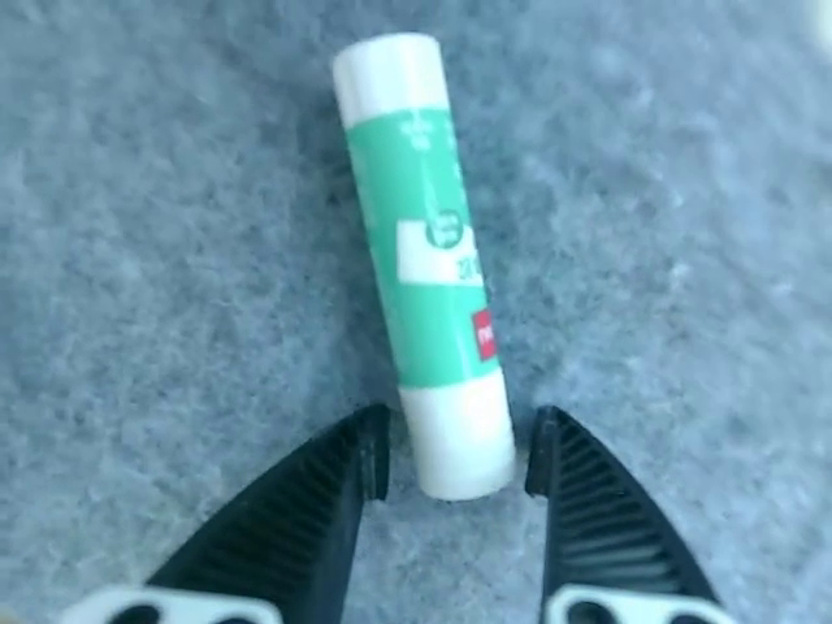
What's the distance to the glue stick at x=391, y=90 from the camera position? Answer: 10.2 centimetres.
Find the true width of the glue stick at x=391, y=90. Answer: 2.0 centimetres.
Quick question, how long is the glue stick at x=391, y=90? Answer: 8.4 centimetres.
